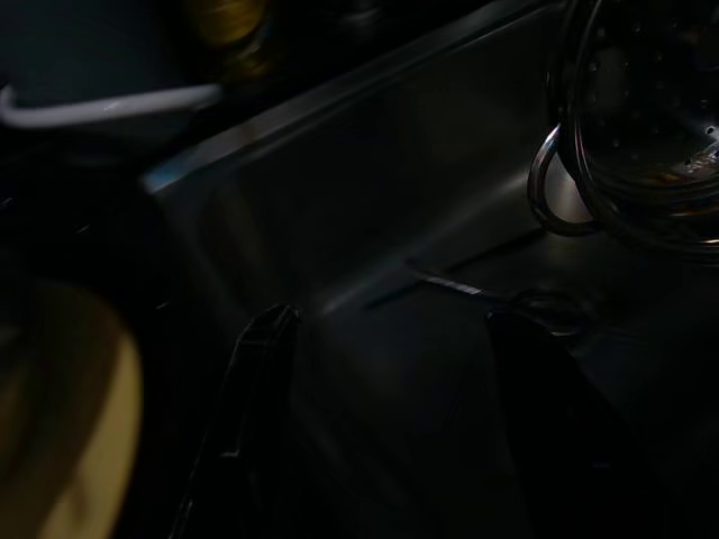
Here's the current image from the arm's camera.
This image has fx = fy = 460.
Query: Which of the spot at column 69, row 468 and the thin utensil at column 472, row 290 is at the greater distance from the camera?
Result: The thin utensil at column 472, row 290.
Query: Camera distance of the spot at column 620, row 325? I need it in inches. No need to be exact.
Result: Around 17 in.
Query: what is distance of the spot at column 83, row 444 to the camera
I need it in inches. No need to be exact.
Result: Around 6 in.
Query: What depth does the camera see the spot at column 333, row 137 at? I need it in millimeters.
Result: Around 405 mm.
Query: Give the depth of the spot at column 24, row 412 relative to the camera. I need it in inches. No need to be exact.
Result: Around 5 in.
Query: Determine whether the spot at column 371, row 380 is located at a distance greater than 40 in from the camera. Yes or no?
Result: No.
